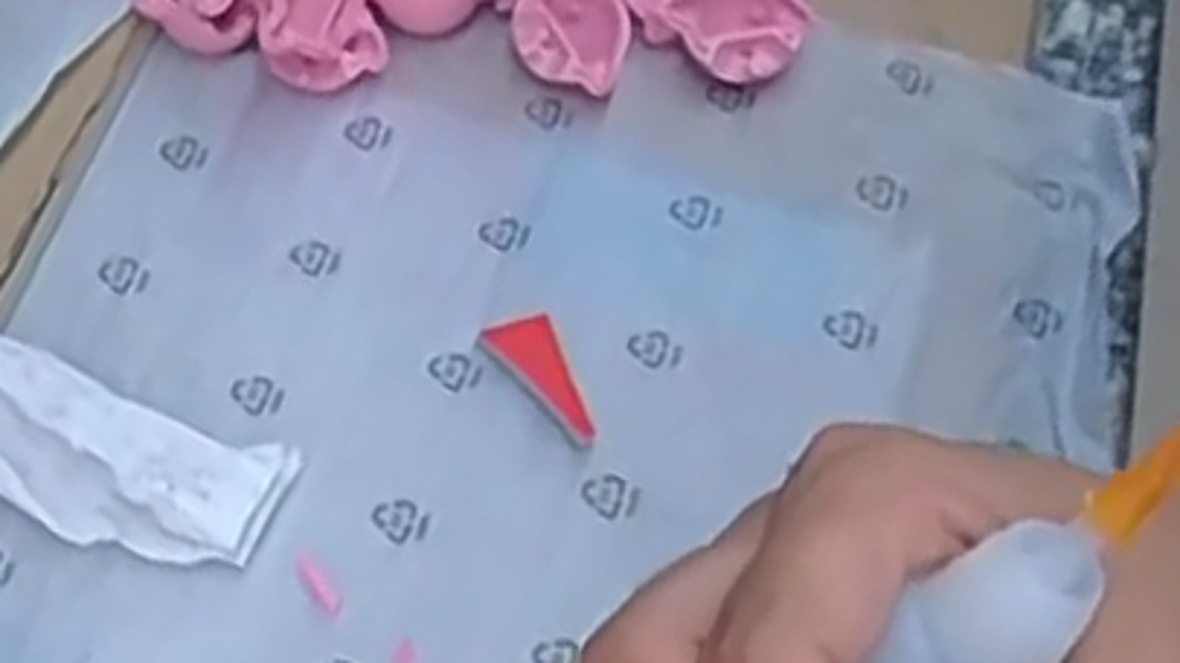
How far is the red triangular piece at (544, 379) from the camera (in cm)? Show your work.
Edge pixels: (481, 329), (592, 444)
Actual size ≈ 3.6 cm
Size in the image = sqrt((592 - 481)^2 + (444 - 329)^2) = 160 px
Focal length ≈ 1770 px
Depth = focal length * actual size / size in the image = 1770 * 3.6 / 160 = 39.8 cm
